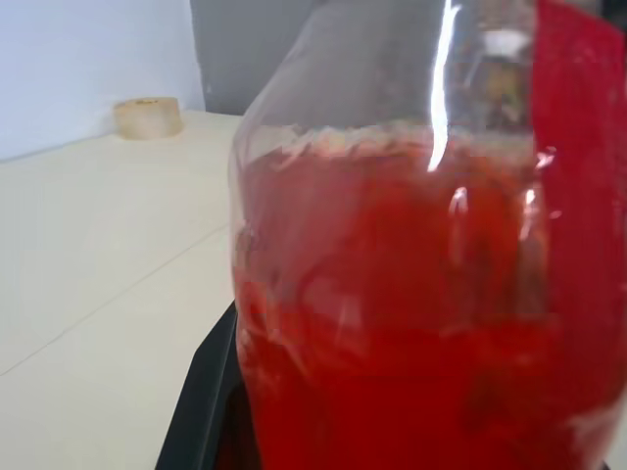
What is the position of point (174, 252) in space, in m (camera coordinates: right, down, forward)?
(-0.116, 0.013, 0.325)

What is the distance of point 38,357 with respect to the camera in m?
0.228

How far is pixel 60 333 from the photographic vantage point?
24.5 cm

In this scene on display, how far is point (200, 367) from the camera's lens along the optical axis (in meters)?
0.069

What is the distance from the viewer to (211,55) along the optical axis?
775mm

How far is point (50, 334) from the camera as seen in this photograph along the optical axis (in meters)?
0.245

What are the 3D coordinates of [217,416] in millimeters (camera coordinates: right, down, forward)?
(-16, 29, 62)

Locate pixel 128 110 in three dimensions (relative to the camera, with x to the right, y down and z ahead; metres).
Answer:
(-0.296, -0.204, 0.615)

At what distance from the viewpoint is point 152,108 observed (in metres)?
0.624

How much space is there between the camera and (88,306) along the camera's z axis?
26.7 centimetres

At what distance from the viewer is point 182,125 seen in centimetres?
70.5

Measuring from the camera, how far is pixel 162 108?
0.637 meters
